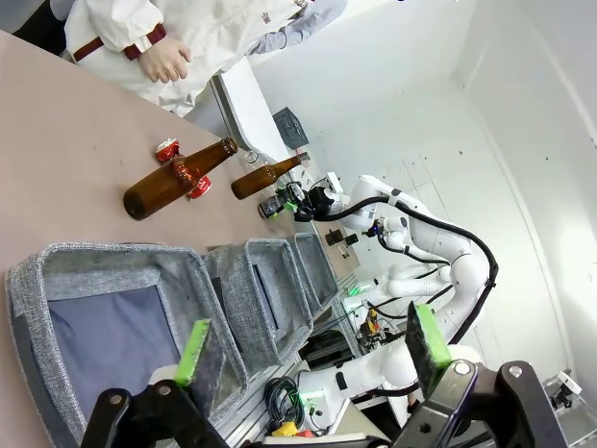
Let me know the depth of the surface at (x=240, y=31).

approx. 71.2cm

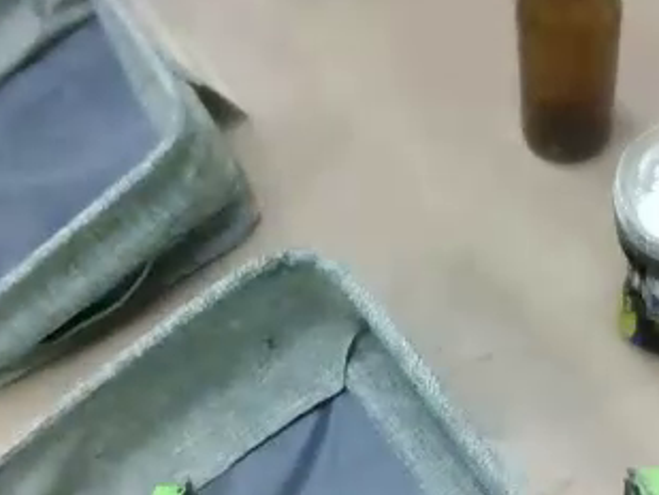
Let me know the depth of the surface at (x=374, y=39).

approx. 51.6cm

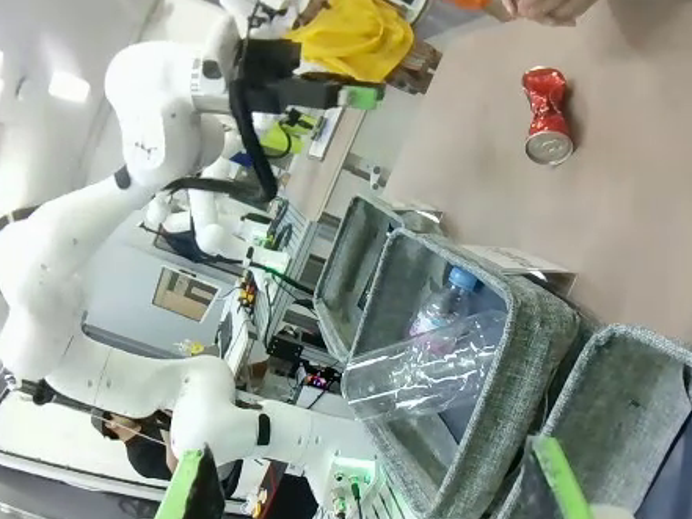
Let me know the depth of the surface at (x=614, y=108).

approx. 52.7cm

